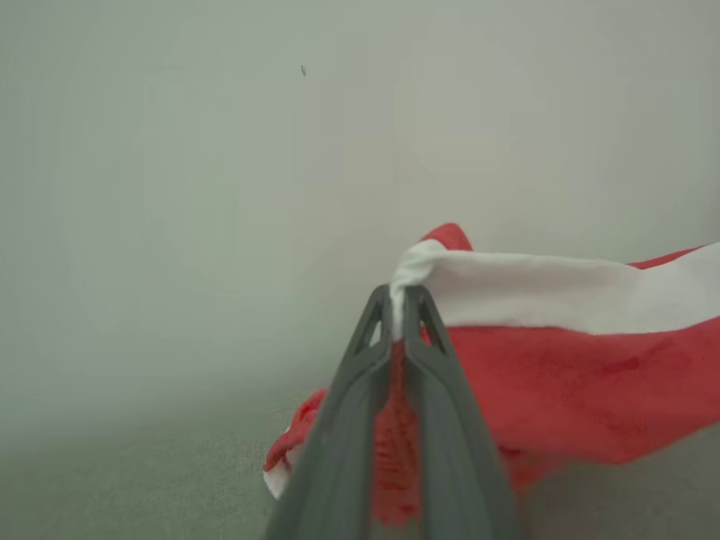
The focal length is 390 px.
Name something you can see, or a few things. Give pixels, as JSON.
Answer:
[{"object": "garment", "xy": [599, 355]}]

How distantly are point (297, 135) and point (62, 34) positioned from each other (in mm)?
183

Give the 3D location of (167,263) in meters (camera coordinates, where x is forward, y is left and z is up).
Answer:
(0.366, 0.174, 0.006)

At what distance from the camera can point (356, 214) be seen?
0.397 meters

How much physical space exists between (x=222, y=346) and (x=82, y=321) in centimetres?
12.4

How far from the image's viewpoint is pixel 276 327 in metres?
0.420

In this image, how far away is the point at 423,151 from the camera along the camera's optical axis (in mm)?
391

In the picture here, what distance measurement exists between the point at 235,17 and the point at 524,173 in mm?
330

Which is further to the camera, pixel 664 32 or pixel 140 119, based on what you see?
pixel 664 32

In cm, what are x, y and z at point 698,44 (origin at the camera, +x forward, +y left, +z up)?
(43.5, -43.4, 29.0)

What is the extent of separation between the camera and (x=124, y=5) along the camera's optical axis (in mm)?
285

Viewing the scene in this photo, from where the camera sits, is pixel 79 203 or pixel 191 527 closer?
pixel 191 527

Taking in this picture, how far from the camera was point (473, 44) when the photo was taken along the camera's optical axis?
1.188 feet

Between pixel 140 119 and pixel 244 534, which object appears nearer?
pixel 244 534

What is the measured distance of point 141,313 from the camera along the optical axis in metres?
0.377

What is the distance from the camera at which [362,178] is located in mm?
384

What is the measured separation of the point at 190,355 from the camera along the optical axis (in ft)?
1.331

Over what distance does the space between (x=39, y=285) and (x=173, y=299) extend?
105 mm
